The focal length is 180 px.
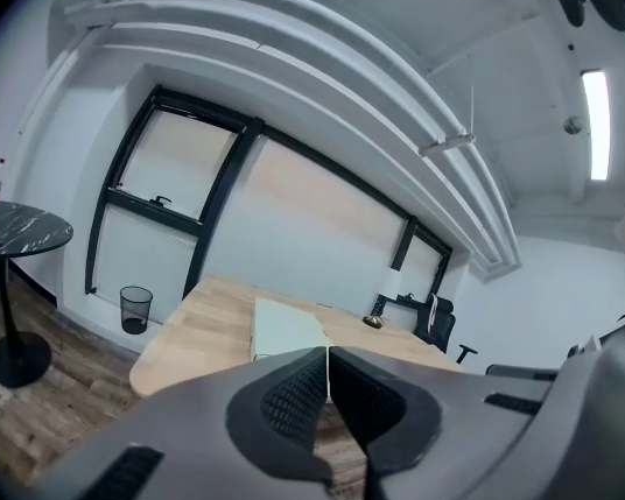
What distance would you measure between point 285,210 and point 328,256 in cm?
50.6

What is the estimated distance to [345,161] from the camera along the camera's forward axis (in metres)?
1.262

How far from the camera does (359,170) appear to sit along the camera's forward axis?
4.292ft

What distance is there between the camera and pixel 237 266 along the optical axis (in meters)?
1.235

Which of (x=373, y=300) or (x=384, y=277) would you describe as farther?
(x=373, y=300)

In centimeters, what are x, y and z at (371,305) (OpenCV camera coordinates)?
(58.6, 55.8, 164.1)

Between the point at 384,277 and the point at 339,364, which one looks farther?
the point at 384,277

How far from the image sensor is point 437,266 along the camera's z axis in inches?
75.31

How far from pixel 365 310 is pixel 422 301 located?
0.882 meters

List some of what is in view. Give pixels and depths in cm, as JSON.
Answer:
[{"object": "folder", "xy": [285, 325], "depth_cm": 48.6}]

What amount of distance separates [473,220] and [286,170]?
1.882 m

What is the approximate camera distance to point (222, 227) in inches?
46.38

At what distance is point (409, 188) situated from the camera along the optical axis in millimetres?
1259

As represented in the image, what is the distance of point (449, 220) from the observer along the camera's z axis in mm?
1469

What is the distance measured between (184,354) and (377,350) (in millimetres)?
684

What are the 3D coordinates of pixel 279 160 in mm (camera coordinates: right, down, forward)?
(-251, -669, 1245)

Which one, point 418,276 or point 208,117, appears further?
point 418,276

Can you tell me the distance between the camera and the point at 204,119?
100.7 cm
